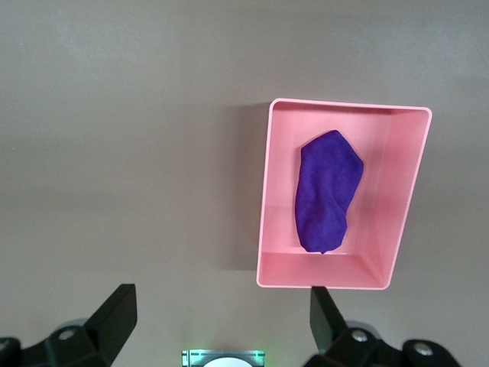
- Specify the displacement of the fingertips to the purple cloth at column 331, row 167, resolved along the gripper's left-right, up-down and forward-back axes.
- 0.168 metres to the right / 0.047 metres up / 0.375 metres forward.
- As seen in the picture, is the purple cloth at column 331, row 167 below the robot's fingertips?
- No.
